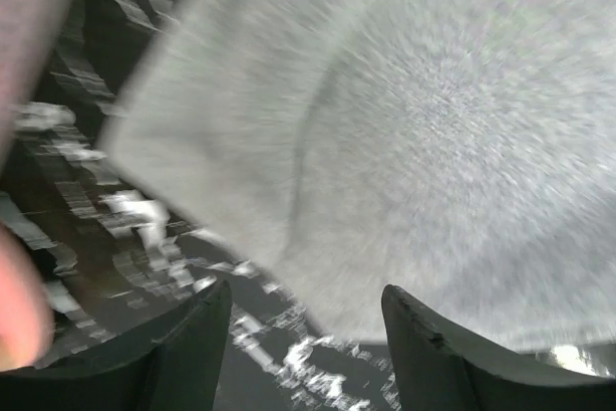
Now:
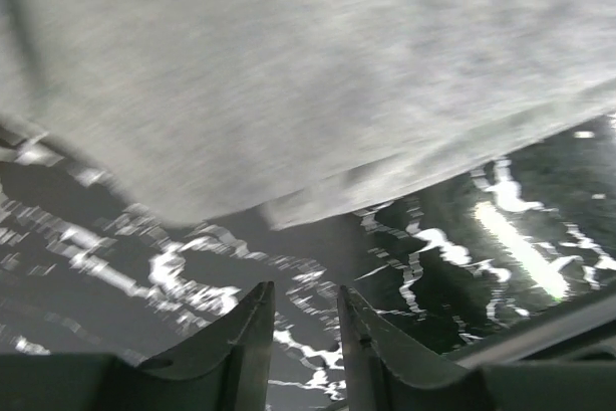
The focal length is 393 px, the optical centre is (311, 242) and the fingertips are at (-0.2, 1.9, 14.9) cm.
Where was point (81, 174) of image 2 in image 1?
[267, 285]
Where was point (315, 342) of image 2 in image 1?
out of view
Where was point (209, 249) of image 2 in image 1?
[333, 347]
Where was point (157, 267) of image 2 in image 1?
[291, 353]
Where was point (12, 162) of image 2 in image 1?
[228, 272]
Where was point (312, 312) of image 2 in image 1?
[397, 407]
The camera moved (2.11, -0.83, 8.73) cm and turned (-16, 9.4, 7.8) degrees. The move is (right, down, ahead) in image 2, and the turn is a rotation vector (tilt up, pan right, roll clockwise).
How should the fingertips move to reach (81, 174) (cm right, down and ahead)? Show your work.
In image 1: (267, 285)
Lens distortion: small
Corrected for the turn = (267, 285) rotated by (16, -9.4, -7.8) degrees = (198, 185)
Parallax in x = 198 - 81 = 117 px
Pixels from centre = 198 - 311 = -113 px
Depth = (focal length * move right - pixels from centre * move ahead) / parallax = (393 * 2.11 - (-113) * 8.73) / 117 = (829.23 - (-986.49)) / 117 = 1815.72 / 117 = 15.5 cm
Right of the camera = (x - centre x) * depth / focal length = (81 - 311) * 15.5 / 393 = -9.1 cm
Down from the camera = (y - centre y) * depth / focal length = (174 - 242) * 15.5 / 393 = -2.7 cm
Offset = (right, down, depth) - fingertips = (-9.1, -2.7, 15.5) - (-0.2, 1.9, 14.9) = (-8.9, -4.6, 0.6) cm
Is that point where the fingertips would close? no
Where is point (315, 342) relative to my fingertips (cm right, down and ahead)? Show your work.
In image 1: out of view, so can't triangulate
Depth ≈ 22.2 cm
Right of the camera = (x - centre x) * depth / focal length = (315 - 311) * 22.2 / 393 = 0.2 cm
Down from the camera = (y - centre y) * depth / focal length = (342 - 242) * 22.2 / 393 = 5.6 cm
Offset = (right, down, depth) - fingertips = (0.2, 5.6, 22.2) - (-0.2, 1.9, 14.9) = (0.4, 3.7, 7.3) cm
Is that point where the fingertips would close? no
